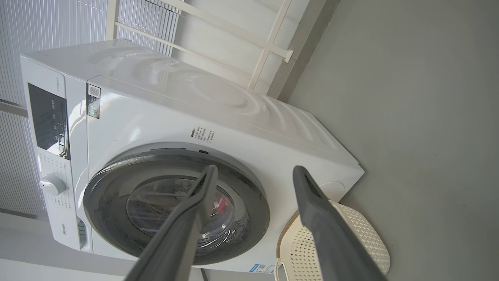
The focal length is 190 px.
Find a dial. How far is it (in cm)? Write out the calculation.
Location: (50, 184)
Endpoints: (47, 174), (58, 194)
Size in pixels = √((58 - 47)² + (194 - 174)²) = 23 px
True size ≈ 5.8 cm
Depth = focal length · true size / size in pixels = 190 · 5.8 / 23 = 47.9 cm
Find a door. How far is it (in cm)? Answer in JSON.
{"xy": [253, 218], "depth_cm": 52.2}
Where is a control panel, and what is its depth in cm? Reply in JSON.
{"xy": [48, 116], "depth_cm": 37.9}
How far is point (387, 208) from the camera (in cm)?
45.2
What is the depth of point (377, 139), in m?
0.525
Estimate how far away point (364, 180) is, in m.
0.531
